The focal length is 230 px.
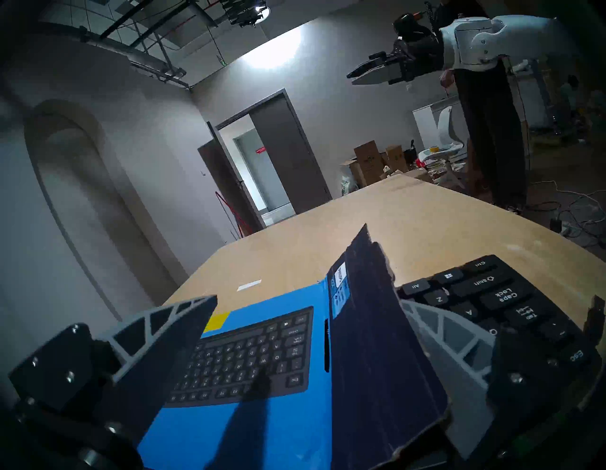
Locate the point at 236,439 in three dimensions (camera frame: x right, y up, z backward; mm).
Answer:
(-31, -105, -101)

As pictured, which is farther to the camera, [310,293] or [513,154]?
[513,154]

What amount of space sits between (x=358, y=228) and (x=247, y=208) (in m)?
3.993

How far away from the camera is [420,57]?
0.334 m

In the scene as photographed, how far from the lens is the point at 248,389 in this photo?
0.130m

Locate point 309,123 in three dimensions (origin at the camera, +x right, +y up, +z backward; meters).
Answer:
(0.198, 1.963, -4.019)

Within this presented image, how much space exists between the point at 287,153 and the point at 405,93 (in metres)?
2.317

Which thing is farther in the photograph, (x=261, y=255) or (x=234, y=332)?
(x=261, y=255)

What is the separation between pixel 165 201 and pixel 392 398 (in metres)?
2.500

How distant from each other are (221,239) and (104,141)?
5.280ft

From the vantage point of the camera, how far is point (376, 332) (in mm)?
101

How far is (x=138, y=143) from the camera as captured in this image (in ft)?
6.755

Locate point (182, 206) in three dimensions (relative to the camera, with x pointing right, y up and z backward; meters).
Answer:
(-1.226, 0.281, -2.374)

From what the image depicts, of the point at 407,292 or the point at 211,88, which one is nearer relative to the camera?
the point at 407,292

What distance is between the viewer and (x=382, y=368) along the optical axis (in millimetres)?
85

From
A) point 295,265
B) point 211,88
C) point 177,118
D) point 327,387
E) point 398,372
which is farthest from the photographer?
point 211,88

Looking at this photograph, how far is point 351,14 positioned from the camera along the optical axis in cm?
328.6

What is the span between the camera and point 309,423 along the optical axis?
0.313 ft

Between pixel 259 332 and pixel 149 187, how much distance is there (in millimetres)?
2343

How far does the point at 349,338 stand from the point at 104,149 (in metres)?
2.485

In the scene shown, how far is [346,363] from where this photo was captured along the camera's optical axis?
4.32 inches

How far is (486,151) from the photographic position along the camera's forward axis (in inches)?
52.28

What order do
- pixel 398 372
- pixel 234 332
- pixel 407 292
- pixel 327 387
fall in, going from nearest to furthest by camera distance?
1. pixel 398 372
2. pixel 327 387
3. pixel 407 292
4. pixel 234 332
